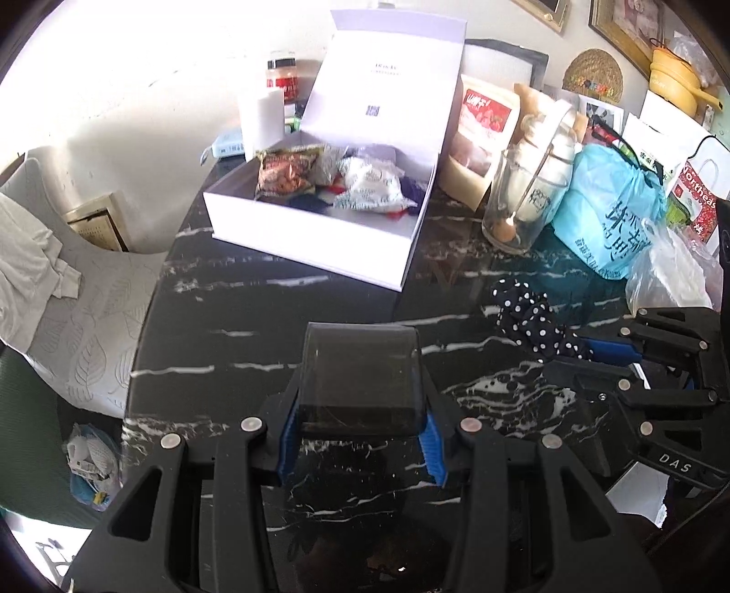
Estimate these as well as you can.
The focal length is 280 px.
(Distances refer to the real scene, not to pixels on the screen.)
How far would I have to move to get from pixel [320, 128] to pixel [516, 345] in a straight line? 45.3 centimeters.
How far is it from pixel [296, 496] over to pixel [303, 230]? 24.5 centimeters.
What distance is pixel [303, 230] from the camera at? 27.9 centimeters.
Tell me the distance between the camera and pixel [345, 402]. 8.9 centimeters.
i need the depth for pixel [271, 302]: 27.6 centimeters.
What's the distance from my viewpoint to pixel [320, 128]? 43.0 centimeters.
